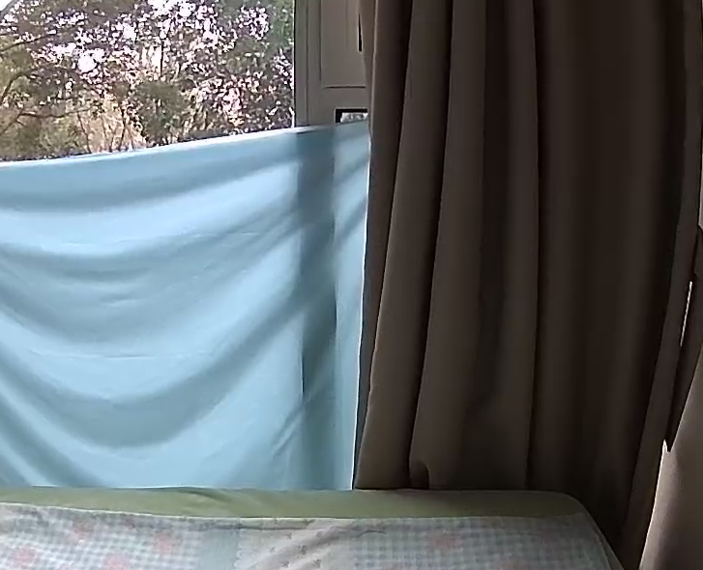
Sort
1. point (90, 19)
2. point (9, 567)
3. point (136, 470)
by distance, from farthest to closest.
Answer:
point (136, 470)
point (90, 19)
point (9, 567)

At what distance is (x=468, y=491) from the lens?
1006 millimetres

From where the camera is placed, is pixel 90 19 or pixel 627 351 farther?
pixel 90 19

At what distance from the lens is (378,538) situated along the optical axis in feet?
2.81

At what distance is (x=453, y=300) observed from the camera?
93.4 cm

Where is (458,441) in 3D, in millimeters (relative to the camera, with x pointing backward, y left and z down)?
(-1012, -191, 274)

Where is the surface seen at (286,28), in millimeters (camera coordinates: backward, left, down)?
(-1089, 124, -512)

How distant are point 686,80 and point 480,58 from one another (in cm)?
33.2

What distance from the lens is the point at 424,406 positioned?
993mm

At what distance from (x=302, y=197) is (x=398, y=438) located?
18.96 inches

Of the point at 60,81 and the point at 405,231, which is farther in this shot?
the point at 60,81

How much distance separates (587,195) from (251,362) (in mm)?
717

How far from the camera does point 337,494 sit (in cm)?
99.1

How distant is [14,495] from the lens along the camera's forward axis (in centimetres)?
96.1

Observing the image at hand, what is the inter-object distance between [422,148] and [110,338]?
74.0 centimetres

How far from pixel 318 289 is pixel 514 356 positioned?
40.1 cm

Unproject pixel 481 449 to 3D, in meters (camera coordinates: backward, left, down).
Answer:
(-1.028, -0.236, 0.293)

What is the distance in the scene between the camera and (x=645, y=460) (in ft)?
3.01

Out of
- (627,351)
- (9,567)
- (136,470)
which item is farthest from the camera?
(136,470)

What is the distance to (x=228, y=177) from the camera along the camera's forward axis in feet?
3.65

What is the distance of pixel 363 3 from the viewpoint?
91.3 centimetres

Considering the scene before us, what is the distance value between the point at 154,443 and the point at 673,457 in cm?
106.2
